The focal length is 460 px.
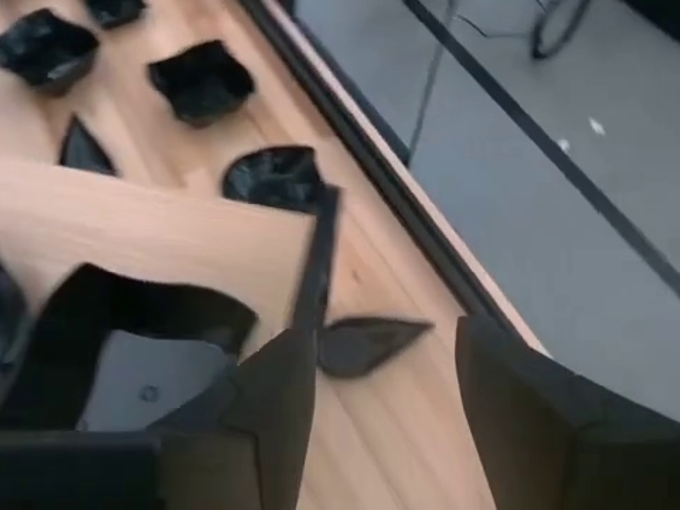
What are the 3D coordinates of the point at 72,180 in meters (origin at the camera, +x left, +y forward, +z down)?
(0.149, 0.258, -0.041)

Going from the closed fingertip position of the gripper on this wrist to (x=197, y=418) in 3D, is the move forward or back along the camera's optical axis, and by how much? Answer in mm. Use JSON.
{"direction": "back", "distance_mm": 49}

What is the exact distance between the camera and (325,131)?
18.69 inches

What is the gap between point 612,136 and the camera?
164.6 centimetres

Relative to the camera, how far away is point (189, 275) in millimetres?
238

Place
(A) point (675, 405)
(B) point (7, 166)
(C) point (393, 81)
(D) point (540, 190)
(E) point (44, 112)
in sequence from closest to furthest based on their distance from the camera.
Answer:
(B) point (7, 166), (E) point (44, 112), (A) point (675, 405), (D) point (540, 190), (C) point (393, 81)

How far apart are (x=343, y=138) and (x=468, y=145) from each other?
4.017 ft

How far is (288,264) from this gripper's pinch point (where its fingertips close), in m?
0.143

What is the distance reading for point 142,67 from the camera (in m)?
0.498

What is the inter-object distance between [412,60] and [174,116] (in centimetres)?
147.7

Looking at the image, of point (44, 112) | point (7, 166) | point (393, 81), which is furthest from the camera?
point (393, 81)

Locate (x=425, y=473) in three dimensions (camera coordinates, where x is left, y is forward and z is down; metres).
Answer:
(-0.064, 0.337, 0.162)

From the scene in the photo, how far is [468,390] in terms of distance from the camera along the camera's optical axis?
0.097 metres

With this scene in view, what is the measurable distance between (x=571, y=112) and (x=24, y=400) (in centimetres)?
188.9

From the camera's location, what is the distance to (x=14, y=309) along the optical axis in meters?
0.199

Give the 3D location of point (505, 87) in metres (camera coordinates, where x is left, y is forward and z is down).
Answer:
(-0.621, 1.720, -0.630)

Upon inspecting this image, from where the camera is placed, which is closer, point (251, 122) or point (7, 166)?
point (7, 166)

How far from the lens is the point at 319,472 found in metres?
0.334

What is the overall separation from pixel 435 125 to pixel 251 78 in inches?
49.47

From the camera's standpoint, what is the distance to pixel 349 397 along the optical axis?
1.179 feet

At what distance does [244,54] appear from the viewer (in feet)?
1.690

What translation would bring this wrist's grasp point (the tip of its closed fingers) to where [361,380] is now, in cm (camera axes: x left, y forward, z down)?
(-0.6, 25.6, 8.0)

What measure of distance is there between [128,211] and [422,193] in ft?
0.900

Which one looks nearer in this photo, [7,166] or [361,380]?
[7,166]

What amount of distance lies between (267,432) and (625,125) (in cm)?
199.7

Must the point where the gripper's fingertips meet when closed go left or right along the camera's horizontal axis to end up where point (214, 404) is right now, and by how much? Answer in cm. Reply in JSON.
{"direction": "left", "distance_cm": 2.9}

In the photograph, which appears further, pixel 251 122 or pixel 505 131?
pixel 505 131
